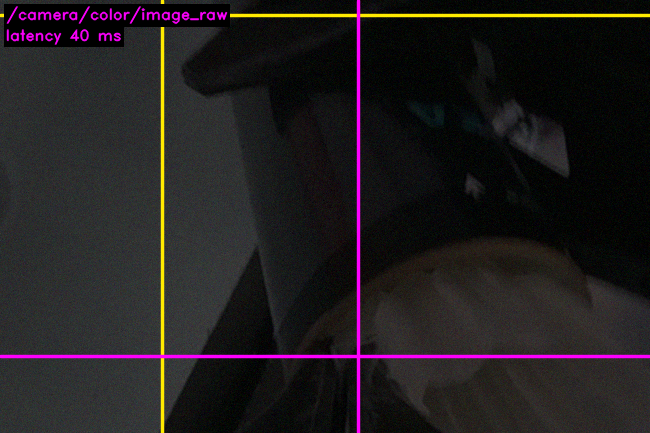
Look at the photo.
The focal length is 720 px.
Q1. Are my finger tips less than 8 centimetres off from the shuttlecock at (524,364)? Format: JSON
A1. {"result": true}

